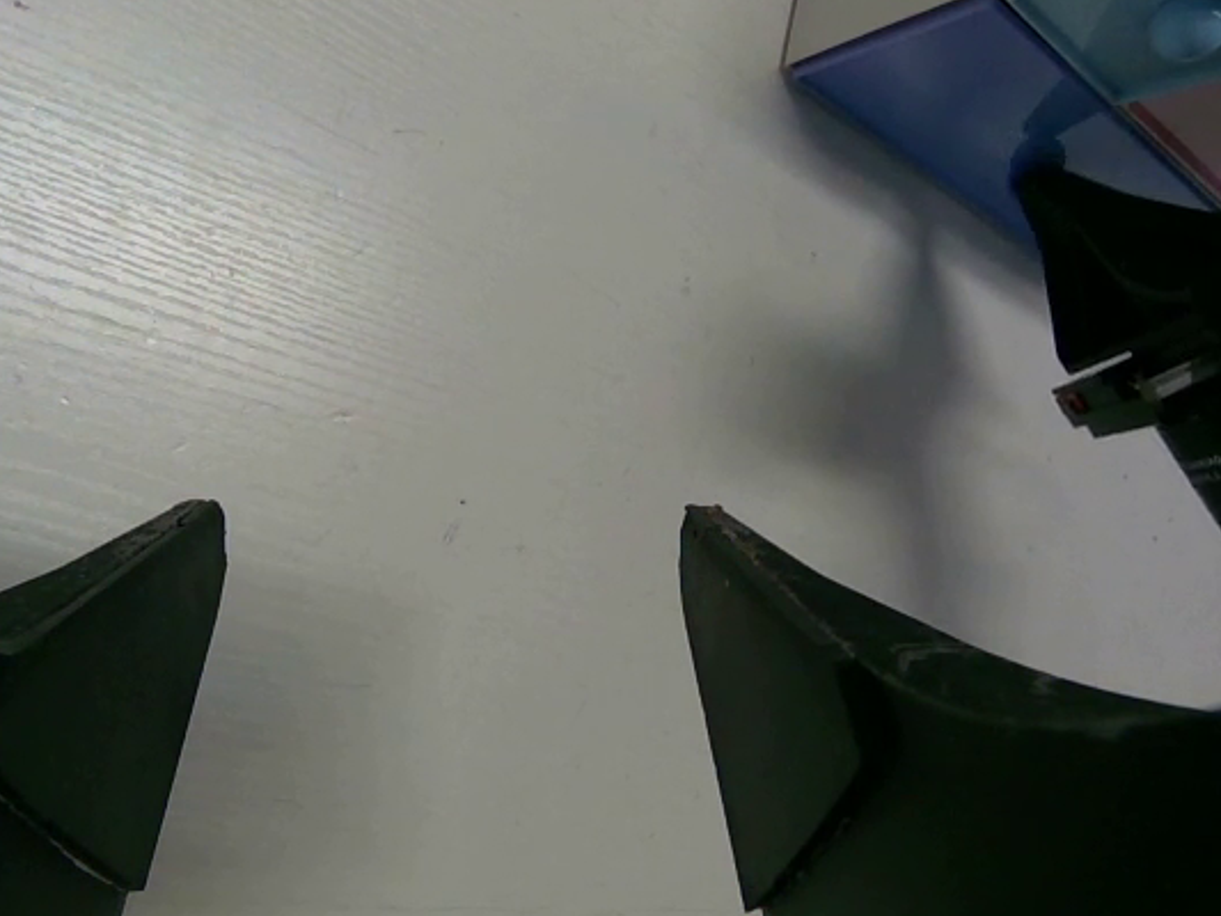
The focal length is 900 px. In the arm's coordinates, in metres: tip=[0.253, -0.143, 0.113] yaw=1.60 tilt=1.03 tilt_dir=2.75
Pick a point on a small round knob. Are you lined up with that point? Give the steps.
Small round knob: pixel (1192, 24)
Going straight down, the gripper lands at: (242, 493)
Error right in the image ≈ 0.222 m
Error up in the image ≈ 0.129 m
Image right, in the arm's axes = (cos(yaw), sin(yaw)) = (cos(1.60), sin(1.60)) = (-0.029, 1.000)
Image up, in the arm's axes = (-sin(yaw), cos(yaw)) = (-1.000, -0.029)
Move = error right · image right + error up · image up = 0.222 · (-0.029, 1.000) + 0.129 · (-1.000, -0.029) = (-0.135, 0.218) m
Goal = tip + move = (0.253, -0.143) + (-0.135, 0.218) = (0.118, 0.075) m
Length of the move = √((-0.135)² + 0.218²) = 0.256 m
Lined up (within 0.02 m)? 0.256 ≥ 0.02, so no
